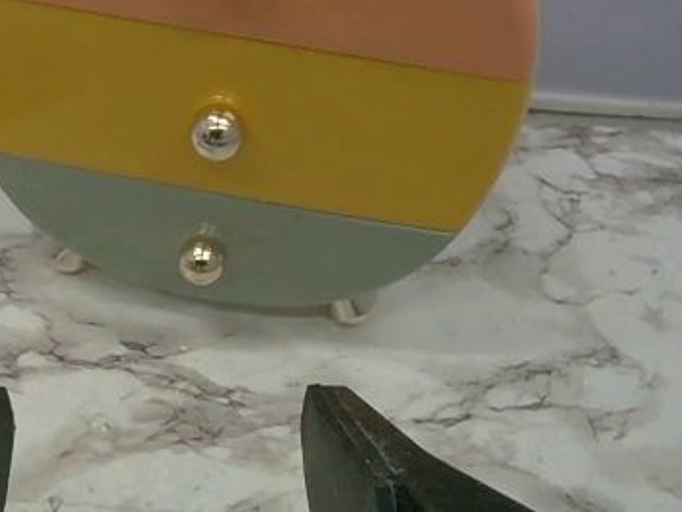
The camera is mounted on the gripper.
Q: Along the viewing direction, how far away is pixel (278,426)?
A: About 40.6 cm.
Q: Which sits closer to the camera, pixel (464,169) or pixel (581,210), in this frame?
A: Pixel (464,169).
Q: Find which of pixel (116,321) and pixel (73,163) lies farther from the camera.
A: Pixel (116,321).
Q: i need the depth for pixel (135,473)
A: About 37.5 cm.
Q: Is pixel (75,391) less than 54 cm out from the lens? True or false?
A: True.
